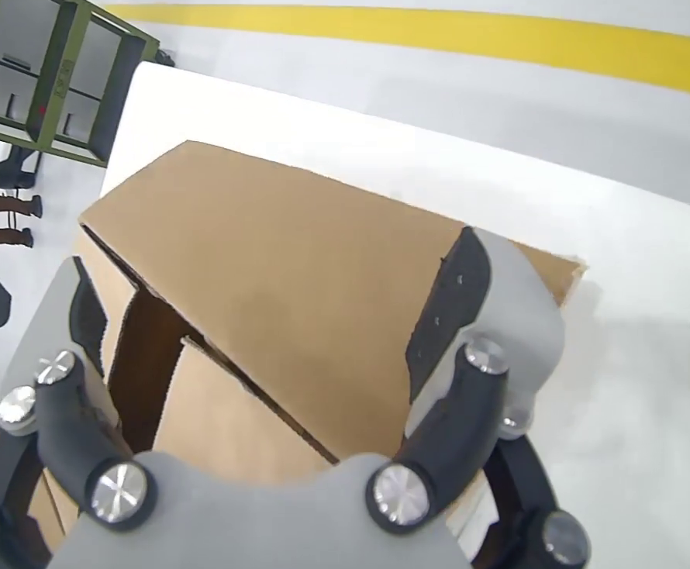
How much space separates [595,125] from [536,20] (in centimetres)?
27.3

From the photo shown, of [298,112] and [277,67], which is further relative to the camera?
[277,67]

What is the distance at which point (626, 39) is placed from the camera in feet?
2.311

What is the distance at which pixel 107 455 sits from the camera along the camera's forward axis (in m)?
0.060

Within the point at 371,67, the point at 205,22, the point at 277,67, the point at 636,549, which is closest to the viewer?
the point at 636,549

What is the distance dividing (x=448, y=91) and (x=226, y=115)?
681mm

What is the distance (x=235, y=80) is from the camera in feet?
4.227

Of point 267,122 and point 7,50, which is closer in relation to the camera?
point 267,122

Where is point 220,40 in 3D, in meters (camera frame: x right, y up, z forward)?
(-0.507, 1.000, 1.341)

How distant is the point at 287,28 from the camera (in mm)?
1148

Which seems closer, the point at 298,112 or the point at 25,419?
the point at 25,419

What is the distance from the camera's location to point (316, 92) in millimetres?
1086

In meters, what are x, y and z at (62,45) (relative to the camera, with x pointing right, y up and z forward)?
(-1.114, 0.944, 1.165)

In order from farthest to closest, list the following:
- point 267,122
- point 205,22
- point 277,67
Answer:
point 205,22
point 277,67
point 267,122

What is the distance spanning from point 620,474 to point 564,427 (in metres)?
0.033

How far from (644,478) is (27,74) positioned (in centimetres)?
215.8

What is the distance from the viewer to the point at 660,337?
0.212 metres

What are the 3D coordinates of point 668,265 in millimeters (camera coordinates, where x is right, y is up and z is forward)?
(163, 9, 206)

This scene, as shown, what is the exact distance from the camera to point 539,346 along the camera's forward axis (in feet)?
0.275

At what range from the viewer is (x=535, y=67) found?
0.786 m

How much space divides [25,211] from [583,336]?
336.6cm

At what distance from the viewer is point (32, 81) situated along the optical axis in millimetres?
1321

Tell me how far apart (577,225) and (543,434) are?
124 millimetres
